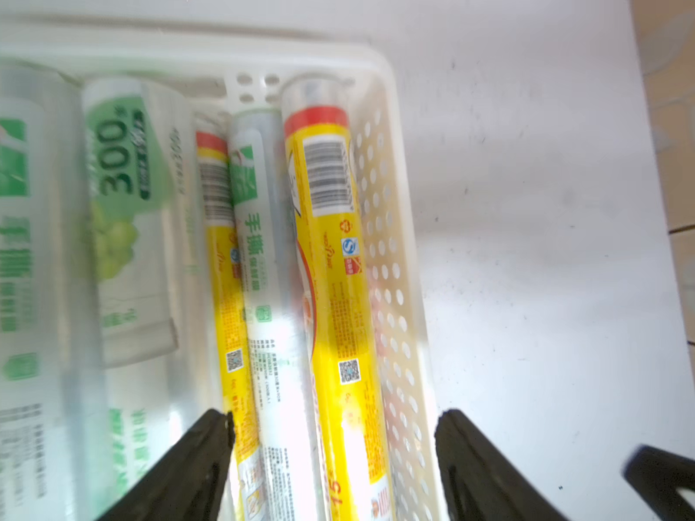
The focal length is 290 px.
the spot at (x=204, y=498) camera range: 81mm
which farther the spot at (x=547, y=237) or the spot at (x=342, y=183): the spot at (x=547, y=237)
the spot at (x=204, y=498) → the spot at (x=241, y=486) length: 114mm
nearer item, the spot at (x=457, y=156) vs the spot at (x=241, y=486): the spot at (x=241, y=486)
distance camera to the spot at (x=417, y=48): 261mm
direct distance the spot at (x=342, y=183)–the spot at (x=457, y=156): 154mm
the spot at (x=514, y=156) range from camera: 282mm
